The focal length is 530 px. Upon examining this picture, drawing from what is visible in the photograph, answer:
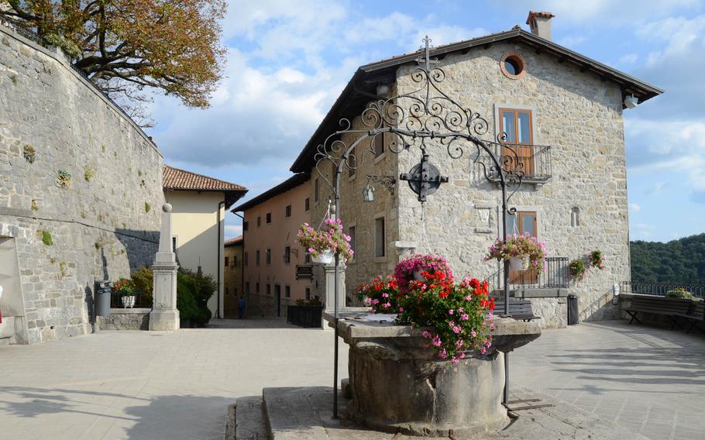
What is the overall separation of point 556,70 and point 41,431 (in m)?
15.8

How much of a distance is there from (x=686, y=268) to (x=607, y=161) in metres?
9.60

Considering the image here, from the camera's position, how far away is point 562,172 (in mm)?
15898

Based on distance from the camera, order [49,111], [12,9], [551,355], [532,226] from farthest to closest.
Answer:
[12,9] → [532,226] → [49,111] → [551,355]

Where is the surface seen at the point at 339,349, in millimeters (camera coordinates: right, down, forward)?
(-259, 2627, 10719)

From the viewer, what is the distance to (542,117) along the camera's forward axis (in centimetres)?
1585

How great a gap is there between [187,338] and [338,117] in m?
8.95

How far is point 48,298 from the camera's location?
38.3ft

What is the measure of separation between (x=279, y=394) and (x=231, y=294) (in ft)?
114

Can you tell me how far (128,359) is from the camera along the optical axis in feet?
30.6

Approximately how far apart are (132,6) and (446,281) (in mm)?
18314

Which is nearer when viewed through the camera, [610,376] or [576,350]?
[610,376]

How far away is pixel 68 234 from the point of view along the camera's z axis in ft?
42.6

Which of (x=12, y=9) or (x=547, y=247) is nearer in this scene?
(x=547, y=247)

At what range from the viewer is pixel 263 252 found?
3234 centimetres

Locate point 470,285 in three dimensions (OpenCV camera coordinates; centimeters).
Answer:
(104, 57, 464)

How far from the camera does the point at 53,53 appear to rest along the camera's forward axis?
1357cm

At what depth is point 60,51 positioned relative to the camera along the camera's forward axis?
46.9ft

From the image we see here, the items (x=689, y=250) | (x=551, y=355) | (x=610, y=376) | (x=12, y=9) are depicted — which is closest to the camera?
(x=610, y=376)

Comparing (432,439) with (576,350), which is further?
(576,350)

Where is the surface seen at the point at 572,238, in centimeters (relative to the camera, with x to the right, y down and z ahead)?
(655, 54, 1580)

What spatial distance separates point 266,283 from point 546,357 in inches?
904

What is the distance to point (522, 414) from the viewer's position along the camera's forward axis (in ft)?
16.3
